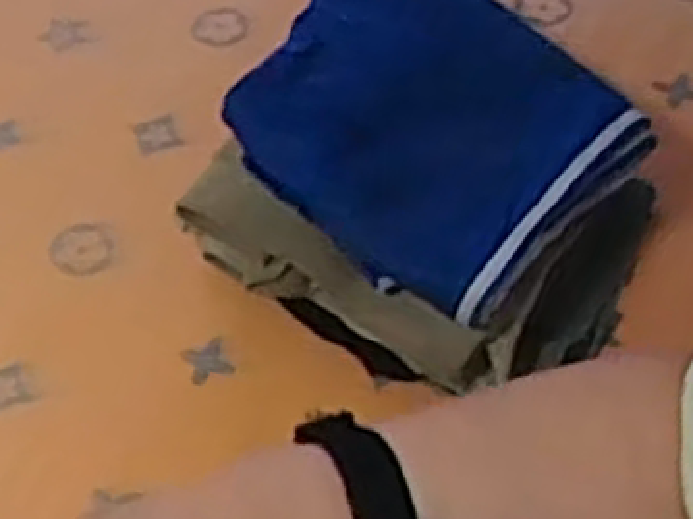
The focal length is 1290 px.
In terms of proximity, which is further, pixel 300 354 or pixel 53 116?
pixel 53 116

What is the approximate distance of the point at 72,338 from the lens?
108.5cm

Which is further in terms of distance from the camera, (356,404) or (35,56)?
(35,56)

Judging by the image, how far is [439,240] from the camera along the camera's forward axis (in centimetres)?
95.3

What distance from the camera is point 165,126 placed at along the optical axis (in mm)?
1198

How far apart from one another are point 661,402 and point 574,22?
2.807 feet

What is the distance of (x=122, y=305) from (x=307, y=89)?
25.9cm

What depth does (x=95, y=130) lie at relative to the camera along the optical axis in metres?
1.205

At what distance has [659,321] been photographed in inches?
43.14

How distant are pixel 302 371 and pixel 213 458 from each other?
0.101 meters

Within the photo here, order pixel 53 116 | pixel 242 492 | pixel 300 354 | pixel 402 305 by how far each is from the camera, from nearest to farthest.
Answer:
1. pixel 242 492
2. pixel 402 305
3. pixel 300 354
4. pixel 53 116

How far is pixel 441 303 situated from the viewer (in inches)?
37.01

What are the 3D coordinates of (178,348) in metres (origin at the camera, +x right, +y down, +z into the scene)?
(-0.140, 0.074, 1.072)

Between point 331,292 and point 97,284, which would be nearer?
point 331,292

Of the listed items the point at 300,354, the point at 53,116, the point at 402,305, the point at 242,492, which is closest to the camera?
the point at 242,492

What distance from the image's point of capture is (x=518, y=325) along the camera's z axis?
960mm

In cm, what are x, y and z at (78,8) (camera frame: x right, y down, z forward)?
(-27.3, -25.5, 129.8)

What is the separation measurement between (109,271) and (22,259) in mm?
81

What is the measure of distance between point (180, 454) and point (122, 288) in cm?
16.8

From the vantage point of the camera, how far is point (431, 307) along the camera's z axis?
0.940 m

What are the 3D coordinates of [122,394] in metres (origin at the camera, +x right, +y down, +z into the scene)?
(-0.183, 0.111, 1.052)

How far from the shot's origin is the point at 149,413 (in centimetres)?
103.7

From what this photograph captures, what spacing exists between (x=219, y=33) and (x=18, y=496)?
496mm
